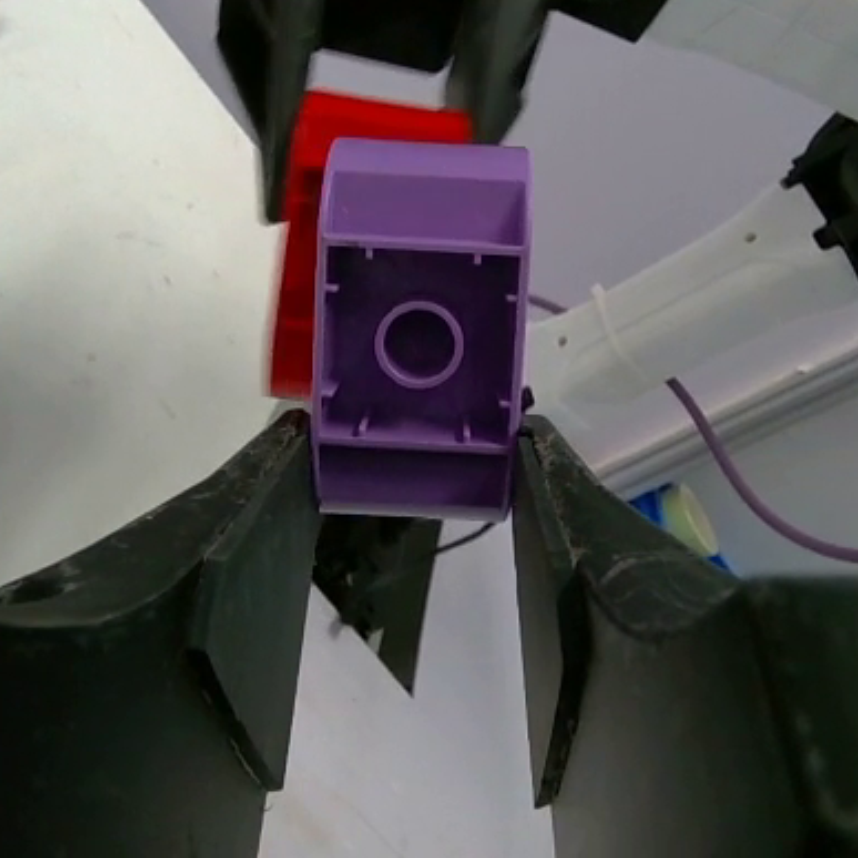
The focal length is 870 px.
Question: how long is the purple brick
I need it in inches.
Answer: 2.3 inches.

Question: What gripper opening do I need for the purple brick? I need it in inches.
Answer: 1.3 inches.

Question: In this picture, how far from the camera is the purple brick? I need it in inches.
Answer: 5.3 inches.

